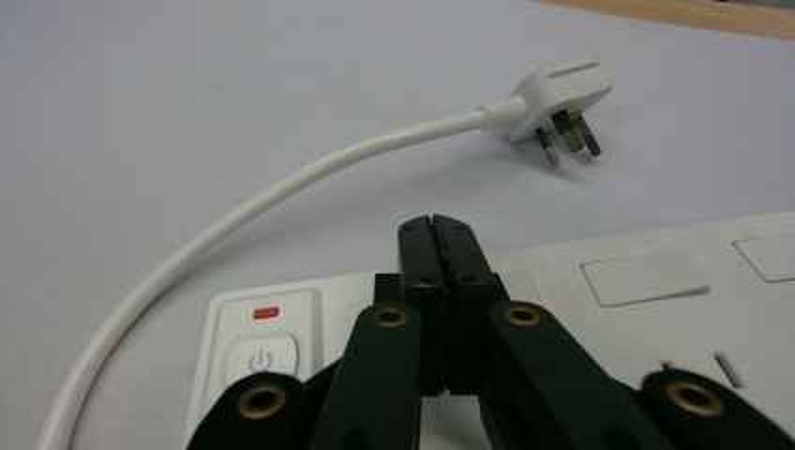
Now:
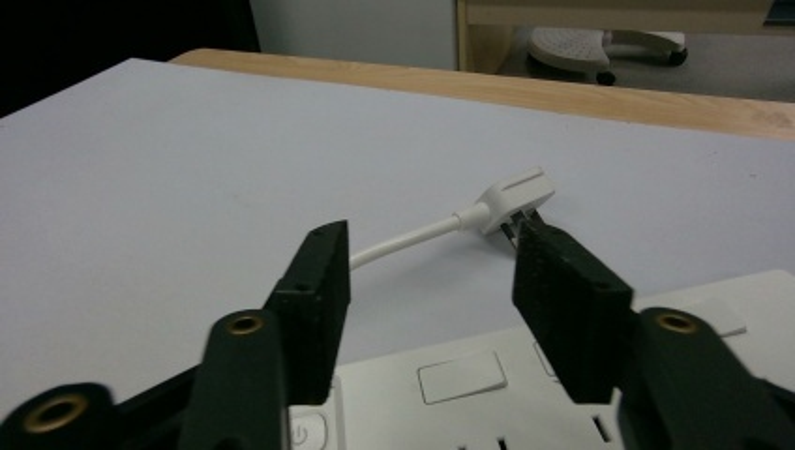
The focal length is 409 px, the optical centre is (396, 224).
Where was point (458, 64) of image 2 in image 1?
out of view
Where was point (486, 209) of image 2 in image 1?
[522, 103]
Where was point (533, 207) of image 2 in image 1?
[579, 109]
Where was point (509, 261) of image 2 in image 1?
[542, 175]
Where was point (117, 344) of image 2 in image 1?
[54, 240]
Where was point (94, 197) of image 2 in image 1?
[45, 78]
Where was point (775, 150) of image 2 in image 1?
out of view
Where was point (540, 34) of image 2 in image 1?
out of view
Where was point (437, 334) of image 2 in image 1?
hidden
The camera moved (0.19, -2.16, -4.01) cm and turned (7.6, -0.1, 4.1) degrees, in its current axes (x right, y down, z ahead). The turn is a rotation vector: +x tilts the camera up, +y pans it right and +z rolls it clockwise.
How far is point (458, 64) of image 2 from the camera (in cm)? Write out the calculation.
Match in image 1: out of view, so can't triangulate
Depth ≈ 136.0 cm
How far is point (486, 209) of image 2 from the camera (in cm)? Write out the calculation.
Match in image 1: (522, 103)
Lens distortion: small
With the camera's turn undone = (522, 103) rotated by (-7.6, 0.1, -4.1) degrees = (512, 152)
Shift in y = 152 - 209 = -57 px
Pixels from centre = 152 - 224 = -72 px
Depth = (focal length × move down - pixels from centre × move ahead) / shift = (409 × (-2.16) - (-72) × (-4.01)) / (-57) = (-883.44 - 288.72) / (-57) = -1172.16 / (-57) = 20.6 cm
